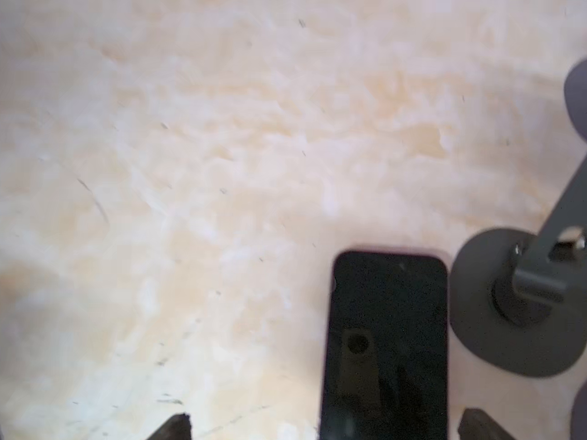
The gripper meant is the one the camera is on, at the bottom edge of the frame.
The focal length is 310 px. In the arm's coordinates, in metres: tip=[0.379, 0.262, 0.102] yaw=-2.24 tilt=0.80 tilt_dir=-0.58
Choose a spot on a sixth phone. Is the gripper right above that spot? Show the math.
Sixth phone: at (383, 394)
Where the gripper would land: (337, 408)
Error right in the picture ≈ 0.027 m
Error up in the picture ≈ 0.006 m
Picture right, in the arm's axes = (cos(yaw), sin(yaw)) = (cos(-2.24), sin(-2.24)) = (-0.620, -0.784)
Picture up, in the arm's axes = (-sin(yaw), cos(yaw)) = (0.784, -0.620)
Move = error right × picture right + error up × picture up = 0.027 × (-0.620, -0.784) + 0.006 × (0.784, -0.620) = (-0.012, -0.025) m
Goal = tip + move = (0.379, 0.262) + (-0.012, -0.025) = (0.367, 0.237) m
Distance to move = √((-0.012)² + (-0.025)²) = 0.028 m
Lined up (within 0.02 m)? 0.028 ≥ 0.02, so no
